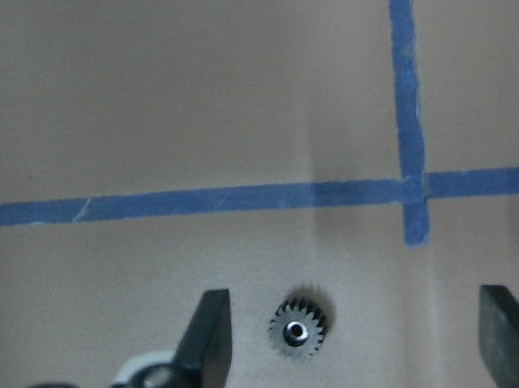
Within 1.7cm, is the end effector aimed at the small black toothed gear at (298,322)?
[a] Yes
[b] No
[b] No
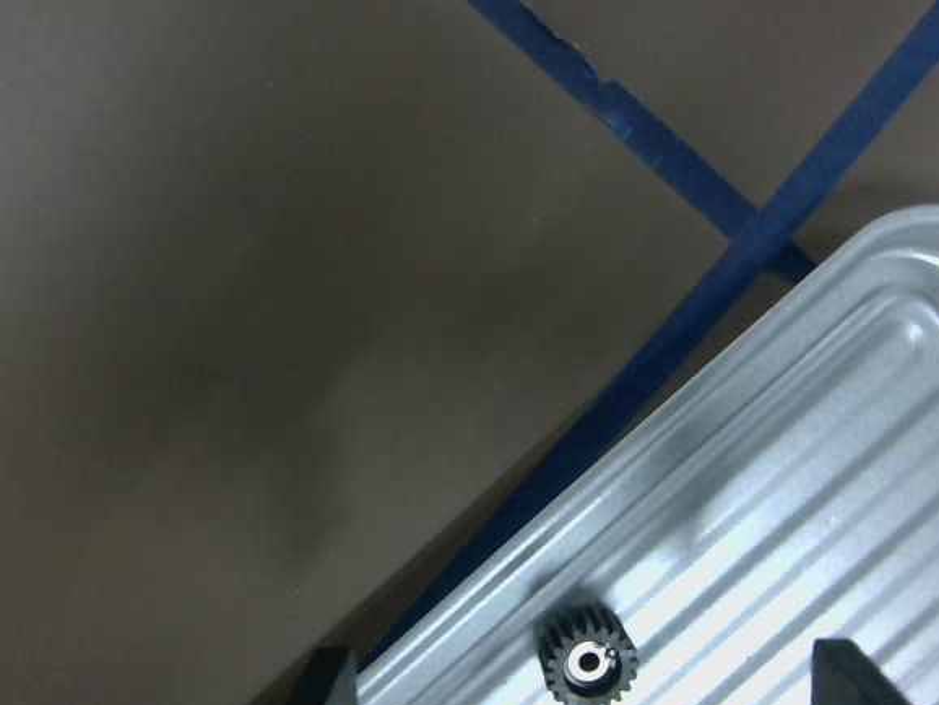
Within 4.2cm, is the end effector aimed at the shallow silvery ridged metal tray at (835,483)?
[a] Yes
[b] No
[b] No
